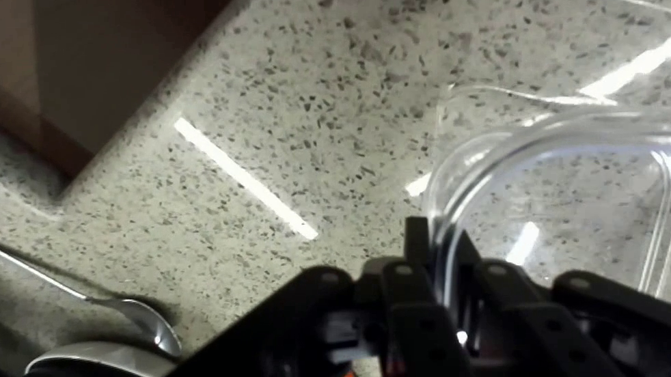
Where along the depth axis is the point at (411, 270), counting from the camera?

12.7cm

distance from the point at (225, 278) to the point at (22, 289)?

18.4cm

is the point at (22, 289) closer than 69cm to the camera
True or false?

True

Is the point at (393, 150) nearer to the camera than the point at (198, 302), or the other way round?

The point at (393, 150)

